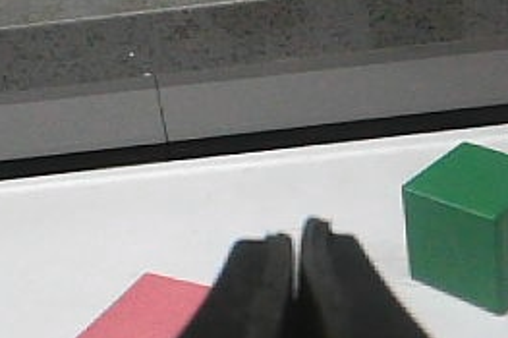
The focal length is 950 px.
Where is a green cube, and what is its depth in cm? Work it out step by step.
Location: (478, 207)
Edges: (479, 147), (479, 306)
Span in the image = 306 - 147 = 159 px
Real span ~ 6.9 cm
Distance = focal length * real span / span in the image = 950 * 6.9 / 159 = 41.2 cm
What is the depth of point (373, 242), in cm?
46.2
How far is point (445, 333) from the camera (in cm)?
39.6
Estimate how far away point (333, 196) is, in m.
0.51
